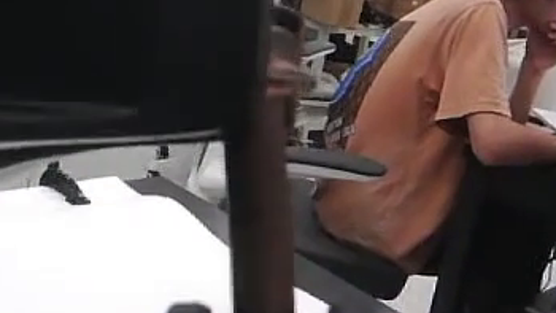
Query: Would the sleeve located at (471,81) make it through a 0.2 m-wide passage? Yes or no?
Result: Yes
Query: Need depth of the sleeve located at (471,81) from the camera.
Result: It's roughly 1.485 m from the lens.
